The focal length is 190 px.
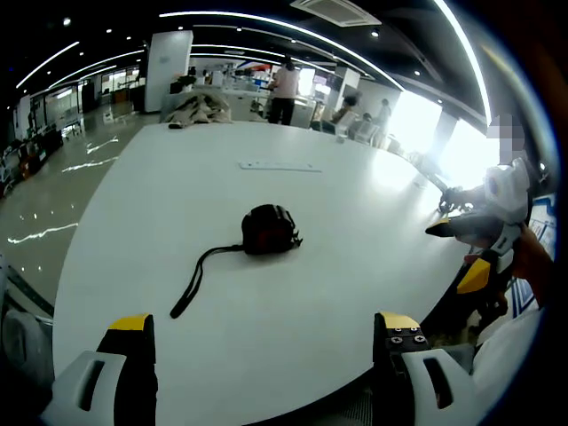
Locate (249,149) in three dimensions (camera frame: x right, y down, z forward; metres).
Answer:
(-0.085, -0.282, 0.665)

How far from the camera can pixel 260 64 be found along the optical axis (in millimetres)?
4329

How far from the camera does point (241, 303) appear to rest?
0.262 m

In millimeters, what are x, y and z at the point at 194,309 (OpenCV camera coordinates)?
(-112, 122, 237)

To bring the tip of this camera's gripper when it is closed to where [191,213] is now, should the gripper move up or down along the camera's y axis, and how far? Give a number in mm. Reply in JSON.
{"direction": "up", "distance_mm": 83}

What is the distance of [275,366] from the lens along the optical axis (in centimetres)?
20.1

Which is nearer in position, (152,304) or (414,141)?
(152,304)

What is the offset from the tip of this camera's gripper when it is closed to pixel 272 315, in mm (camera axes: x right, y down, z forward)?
(-3, 76, 142)

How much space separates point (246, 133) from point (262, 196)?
0.510 metres

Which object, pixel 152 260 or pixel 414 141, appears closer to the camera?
pixel 152 260

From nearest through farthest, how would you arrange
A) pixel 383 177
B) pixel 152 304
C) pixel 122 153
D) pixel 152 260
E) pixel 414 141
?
pixel 152 304, pixel 152 260, pixel 122 153, pixel 383 177, pixel 414 141

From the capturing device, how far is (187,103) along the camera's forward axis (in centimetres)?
89.4

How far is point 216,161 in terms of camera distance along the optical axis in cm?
55.2

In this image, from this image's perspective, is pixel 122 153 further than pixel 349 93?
No

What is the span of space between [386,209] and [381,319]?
602 millimetres

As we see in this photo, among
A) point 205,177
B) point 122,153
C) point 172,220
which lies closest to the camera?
point 172,220

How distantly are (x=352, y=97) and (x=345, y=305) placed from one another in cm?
459.2

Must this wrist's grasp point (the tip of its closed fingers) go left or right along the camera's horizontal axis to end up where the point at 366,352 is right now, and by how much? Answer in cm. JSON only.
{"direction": "right", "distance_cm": 14.9}

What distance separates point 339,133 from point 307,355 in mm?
3264

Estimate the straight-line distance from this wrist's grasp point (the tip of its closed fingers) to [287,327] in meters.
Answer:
0.161

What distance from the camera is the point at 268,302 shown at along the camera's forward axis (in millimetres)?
272

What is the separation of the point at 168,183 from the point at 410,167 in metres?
1.871

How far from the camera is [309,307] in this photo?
10.91 inches

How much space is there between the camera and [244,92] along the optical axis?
2.531 metres

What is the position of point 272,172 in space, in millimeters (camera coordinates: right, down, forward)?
(-2, -159, 561)

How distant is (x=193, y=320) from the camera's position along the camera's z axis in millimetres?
225

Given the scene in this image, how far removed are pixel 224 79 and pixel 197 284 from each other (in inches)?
226.36
